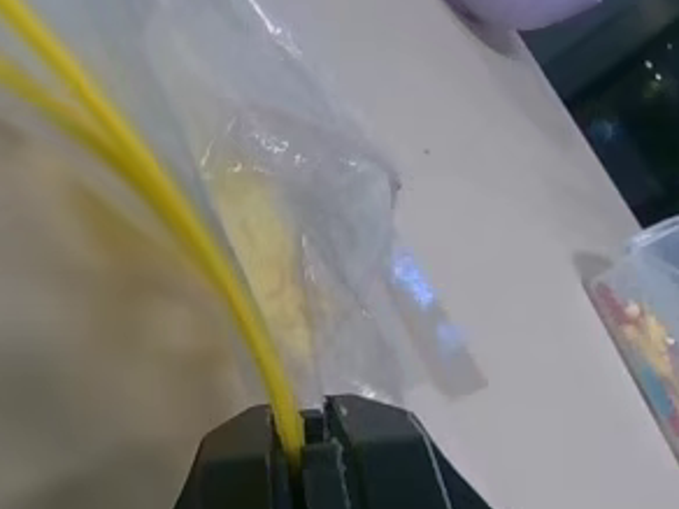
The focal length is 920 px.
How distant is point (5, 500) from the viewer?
98 millimetres

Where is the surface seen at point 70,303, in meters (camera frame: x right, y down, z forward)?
(-0.034, 0.006, 0.115)

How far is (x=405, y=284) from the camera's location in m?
0.215

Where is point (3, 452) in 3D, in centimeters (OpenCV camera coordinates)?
(-3.9, 2.3, 10.2)

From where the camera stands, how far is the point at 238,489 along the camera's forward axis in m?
0.075

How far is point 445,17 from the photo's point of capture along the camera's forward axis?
0.412m

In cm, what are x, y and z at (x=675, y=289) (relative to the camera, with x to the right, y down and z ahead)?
(14.2, 1.6, 41.2)

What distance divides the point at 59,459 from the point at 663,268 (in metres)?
0.330

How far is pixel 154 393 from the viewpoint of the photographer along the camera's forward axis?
0.394 feet

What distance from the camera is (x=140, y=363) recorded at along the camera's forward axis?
12.0cm

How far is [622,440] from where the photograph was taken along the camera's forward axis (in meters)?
0.307

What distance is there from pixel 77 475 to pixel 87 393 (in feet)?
0.038

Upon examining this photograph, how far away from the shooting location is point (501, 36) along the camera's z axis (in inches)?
19.52

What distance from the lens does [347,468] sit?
79 millimetres
